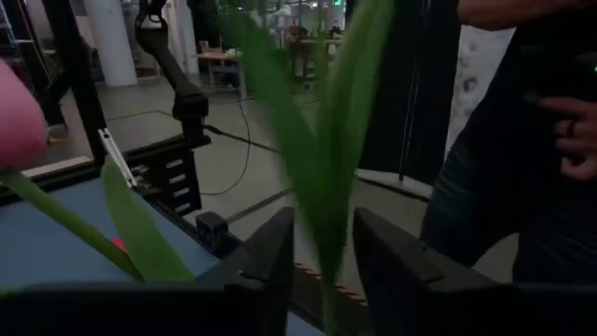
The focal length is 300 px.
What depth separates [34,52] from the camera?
134.68 inches

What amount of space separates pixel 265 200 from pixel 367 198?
2.293ft

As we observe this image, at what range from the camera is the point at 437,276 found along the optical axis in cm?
6.0

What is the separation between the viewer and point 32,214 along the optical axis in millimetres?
545

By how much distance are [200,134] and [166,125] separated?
3.324m

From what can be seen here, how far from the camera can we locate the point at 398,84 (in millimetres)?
2041

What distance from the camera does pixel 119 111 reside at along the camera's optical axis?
4398 millimetres

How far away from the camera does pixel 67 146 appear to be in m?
3.210

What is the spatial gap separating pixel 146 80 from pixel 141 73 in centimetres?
19.1

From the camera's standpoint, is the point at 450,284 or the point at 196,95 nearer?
the point at 450,284

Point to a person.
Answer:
(522, 140)

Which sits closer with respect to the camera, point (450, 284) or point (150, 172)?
point (450, 284)

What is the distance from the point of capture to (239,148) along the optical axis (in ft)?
10.024

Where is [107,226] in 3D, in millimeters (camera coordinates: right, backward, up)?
(-326, -507, -94)

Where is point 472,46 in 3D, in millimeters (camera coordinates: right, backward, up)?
(957, -1664, 692)

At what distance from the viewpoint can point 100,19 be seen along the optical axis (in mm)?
5148

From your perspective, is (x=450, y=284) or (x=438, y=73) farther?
(x=438, y=73)

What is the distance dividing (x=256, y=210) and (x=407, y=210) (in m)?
0.963
